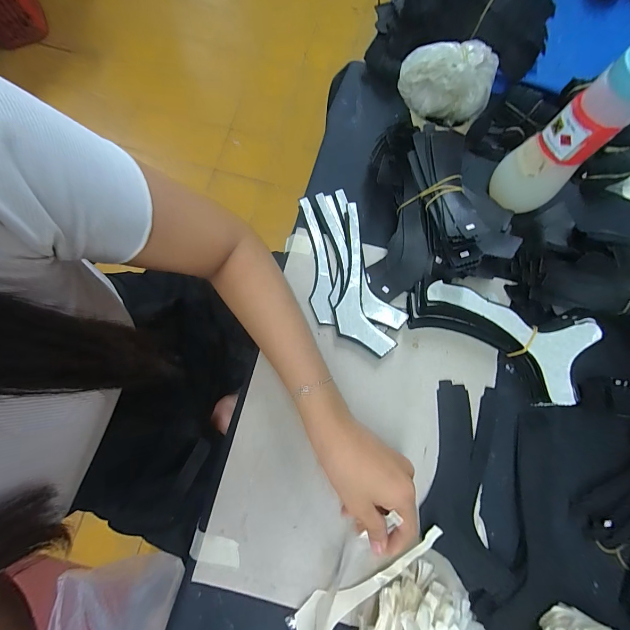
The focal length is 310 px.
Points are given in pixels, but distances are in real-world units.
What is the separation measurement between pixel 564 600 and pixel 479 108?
0.55 meters

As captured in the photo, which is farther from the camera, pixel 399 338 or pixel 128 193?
pixel 399 338

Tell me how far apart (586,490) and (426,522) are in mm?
179

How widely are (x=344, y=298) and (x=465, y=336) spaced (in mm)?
150

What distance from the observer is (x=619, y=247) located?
330 mm

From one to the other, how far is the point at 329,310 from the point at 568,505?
32.8 centimetres

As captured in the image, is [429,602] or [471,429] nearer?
[429,602]

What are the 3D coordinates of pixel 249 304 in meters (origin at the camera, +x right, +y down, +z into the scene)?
(-0.062, -0.010, 0.298)

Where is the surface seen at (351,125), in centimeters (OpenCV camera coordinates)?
(5.0, -26.2, 43.3)

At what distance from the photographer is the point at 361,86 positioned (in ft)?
1.49

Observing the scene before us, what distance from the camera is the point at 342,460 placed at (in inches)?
10.35

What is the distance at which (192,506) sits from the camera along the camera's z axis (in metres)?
0.46

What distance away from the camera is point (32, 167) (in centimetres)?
14.7

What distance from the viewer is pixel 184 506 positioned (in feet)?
1.50

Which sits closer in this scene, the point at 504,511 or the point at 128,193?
the point at 128,193

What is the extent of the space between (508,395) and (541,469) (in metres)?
0.08

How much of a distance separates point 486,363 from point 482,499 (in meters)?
0.14

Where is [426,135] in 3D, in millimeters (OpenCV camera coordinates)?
(119, -191, 335)

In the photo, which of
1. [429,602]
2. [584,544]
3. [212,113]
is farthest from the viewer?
[212,113]

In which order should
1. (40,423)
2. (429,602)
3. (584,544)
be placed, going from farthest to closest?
(584,544) > (429,602) > (40,423)

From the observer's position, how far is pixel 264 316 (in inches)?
11.70

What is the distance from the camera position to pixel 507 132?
446 mm

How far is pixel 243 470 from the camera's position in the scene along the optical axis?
33.0cm
